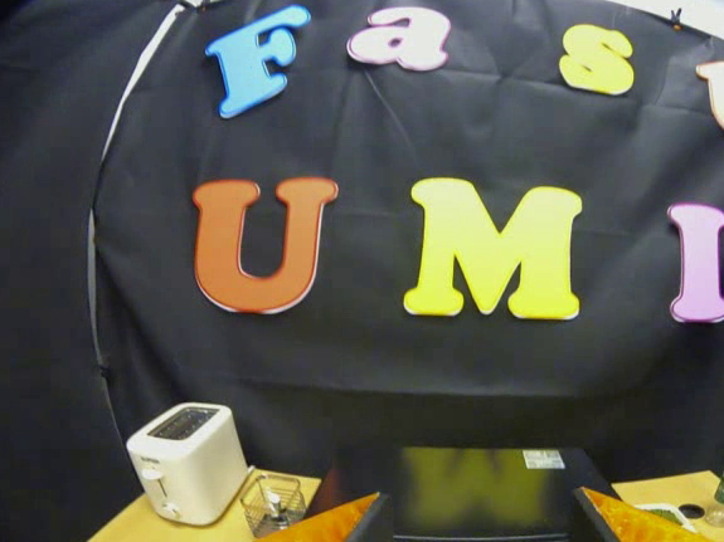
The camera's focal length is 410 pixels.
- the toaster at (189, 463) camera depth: 50.6 cm.
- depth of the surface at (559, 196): 74.2 cm.
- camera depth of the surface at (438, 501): 33.8 cm.
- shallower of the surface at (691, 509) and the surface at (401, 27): The surface at (691, 509).
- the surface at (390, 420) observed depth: 76.0 cm.
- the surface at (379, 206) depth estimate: 80.0 cm.
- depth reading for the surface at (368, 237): 80.8 cm.
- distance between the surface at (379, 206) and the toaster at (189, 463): 62.1 cm.
